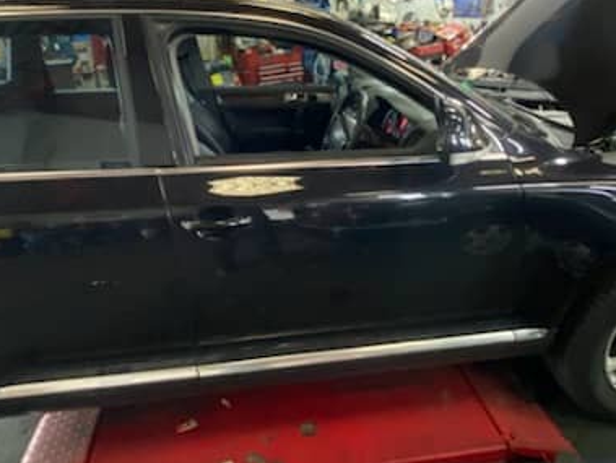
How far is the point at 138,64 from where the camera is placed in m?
1.51

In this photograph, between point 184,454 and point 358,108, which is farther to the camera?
point 358,108

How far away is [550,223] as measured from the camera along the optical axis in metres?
1.76

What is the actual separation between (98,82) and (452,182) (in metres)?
1.17

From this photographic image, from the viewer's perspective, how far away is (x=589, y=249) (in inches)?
71.5

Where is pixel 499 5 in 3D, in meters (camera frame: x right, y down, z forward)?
(1.92, -2.28, 4.98)

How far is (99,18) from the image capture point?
1.49m

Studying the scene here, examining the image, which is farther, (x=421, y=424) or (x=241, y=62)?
(x=241, y=62)

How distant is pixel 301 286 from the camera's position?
1.70 m

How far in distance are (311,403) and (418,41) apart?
13.0 feet

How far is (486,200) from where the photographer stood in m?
1.70

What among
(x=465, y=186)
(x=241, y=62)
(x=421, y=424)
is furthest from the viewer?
(x=241, y=62)

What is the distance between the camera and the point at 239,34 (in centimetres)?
159

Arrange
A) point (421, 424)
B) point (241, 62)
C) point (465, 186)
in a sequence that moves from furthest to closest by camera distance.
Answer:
point (241, 62), point (421, 424), point (465, 186)

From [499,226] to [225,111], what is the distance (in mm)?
1479

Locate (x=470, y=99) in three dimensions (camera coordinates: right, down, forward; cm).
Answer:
(55, -45, 171)

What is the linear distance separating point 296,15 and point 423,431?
1.53 m

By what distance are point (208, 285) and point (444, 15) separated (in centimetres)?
480

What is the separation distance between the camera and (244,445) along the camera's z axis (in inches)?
77.2

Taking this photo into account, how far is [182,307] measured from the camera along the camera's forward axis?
165cm

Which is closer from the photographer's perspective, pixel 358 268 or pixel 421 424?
pixel 358 268

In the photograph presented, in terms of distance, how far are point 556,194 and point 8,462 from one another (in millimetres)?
2226

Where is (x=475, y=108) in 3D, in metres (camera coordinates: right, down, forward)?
(0.56, -0.42, 1.71)
